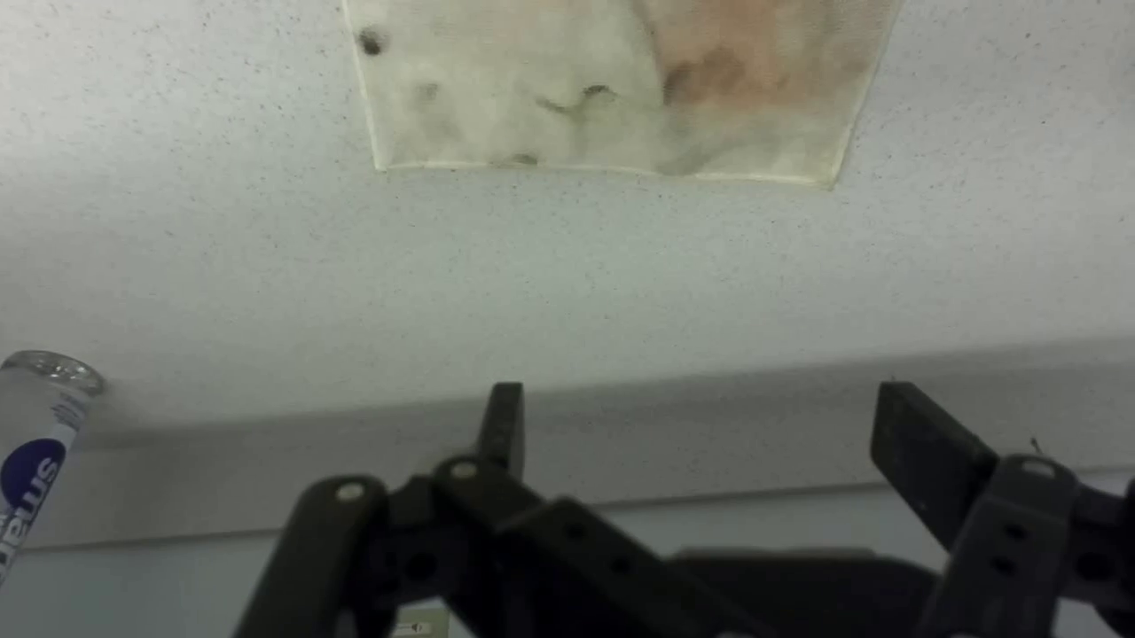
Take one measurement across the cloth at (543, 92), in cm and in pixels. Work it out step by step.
Actual size ≈ 28.6 cm
Edge pixels: (364, 92), (864, 92)
Size in pixels = 864 − 364 = 500 px
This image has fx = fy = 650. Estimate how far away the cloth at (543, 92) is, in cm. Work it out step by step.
Distance = focal length × actual size / size in pixels = 650 × 28.6 / 500 = 37.2 cm
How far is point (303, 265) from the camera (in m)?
0.48
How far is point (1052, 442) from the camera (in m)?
0.58
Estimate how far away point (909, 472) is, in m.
0.14
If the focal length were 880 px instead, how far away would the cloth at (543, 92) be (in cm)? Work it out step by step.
Distance = focal length × actual size / size in pixels = 880 × 28.6 / 500 = 50.3 cm
